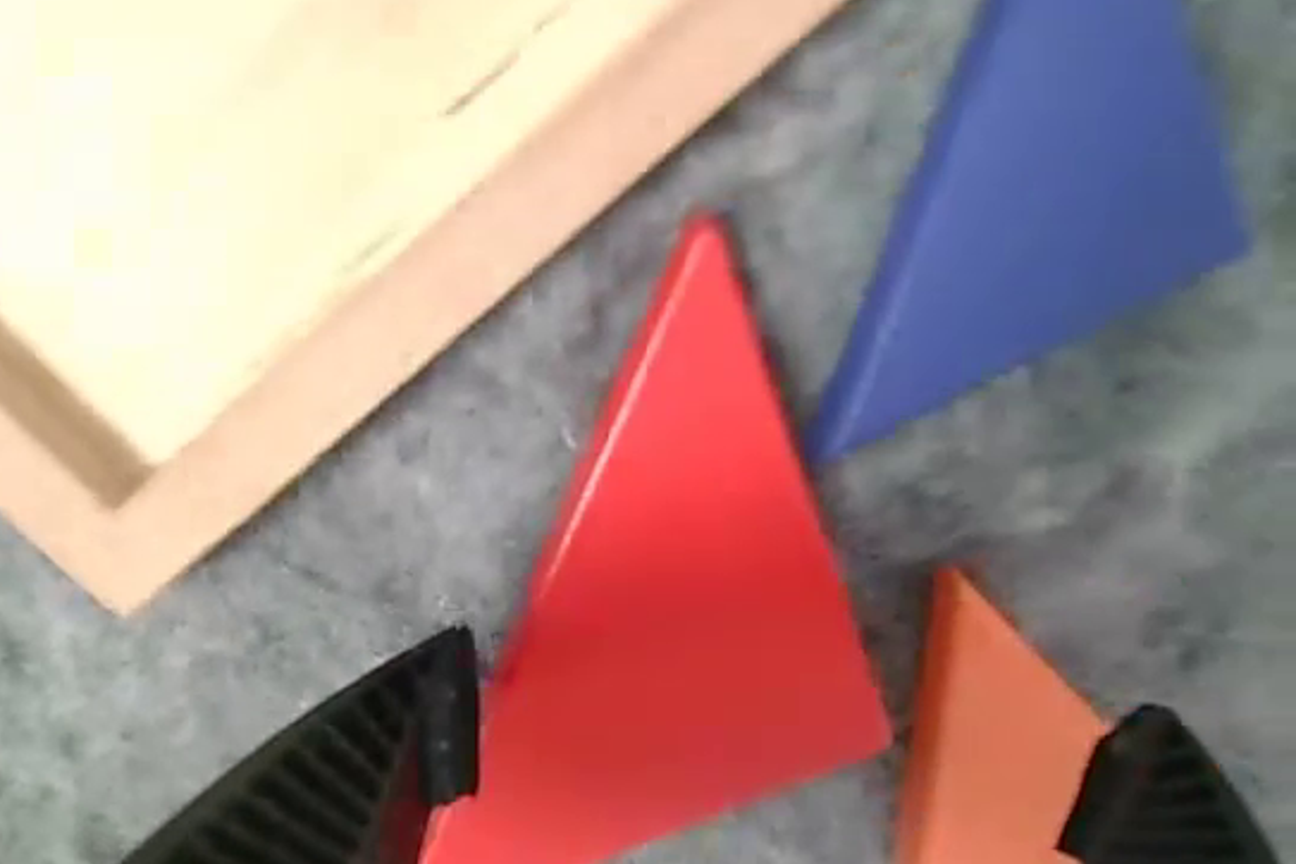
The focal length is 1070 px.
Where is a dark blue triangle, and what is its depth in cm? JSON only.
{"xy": [1058, 189], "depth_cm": 11.0}
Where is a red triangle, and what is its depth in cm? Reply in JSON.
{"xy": [688, 616], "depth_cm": 12.4}
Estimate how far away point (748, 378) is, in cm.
11.4
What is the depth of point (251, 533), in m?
0.129
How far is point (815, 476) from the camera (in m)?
0.126
